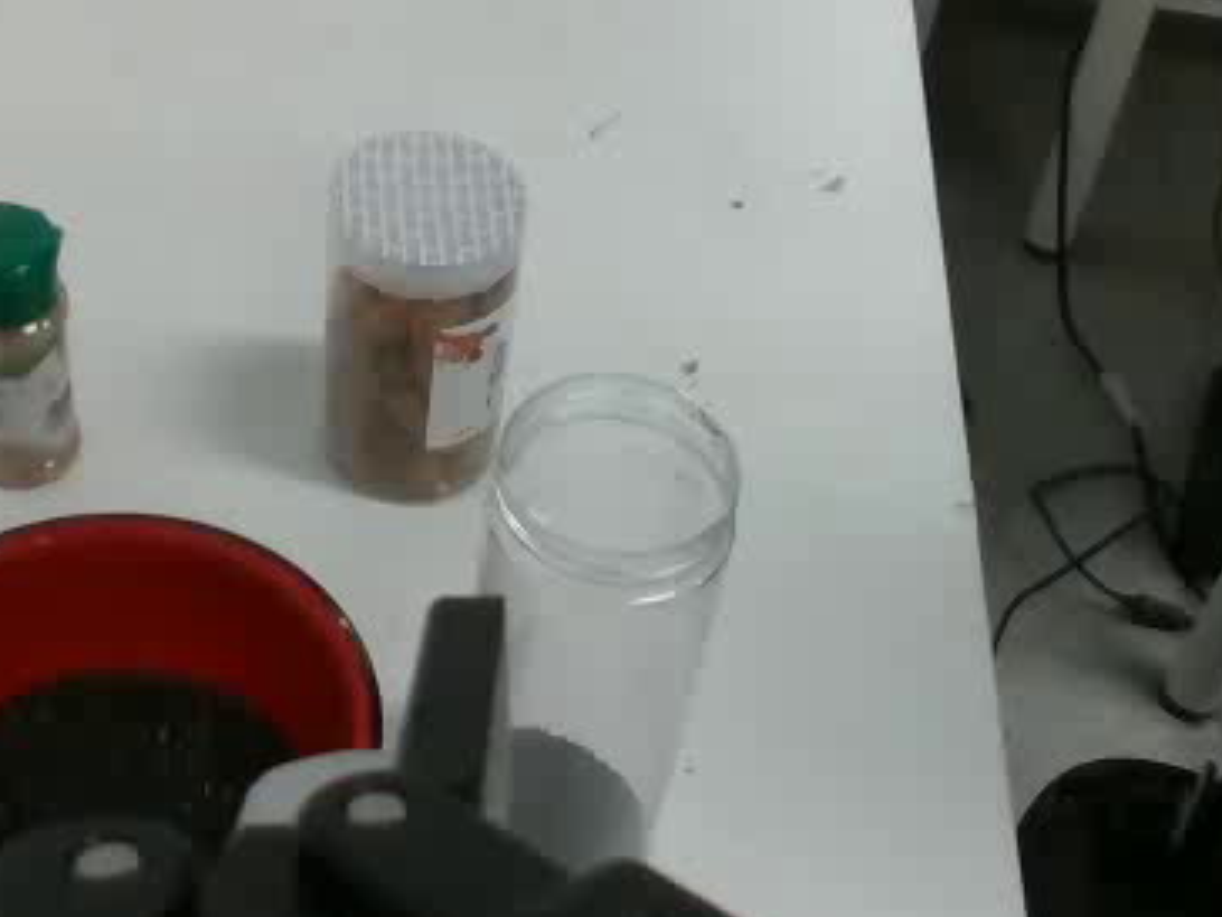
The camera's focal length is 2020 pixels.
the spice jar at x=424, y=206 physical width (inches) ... 2.3
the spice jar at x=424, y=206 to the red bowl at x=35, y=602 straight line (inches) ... 6.8
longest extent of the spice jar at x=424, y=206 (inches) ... 5.1
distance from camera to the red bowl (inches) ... 24.4
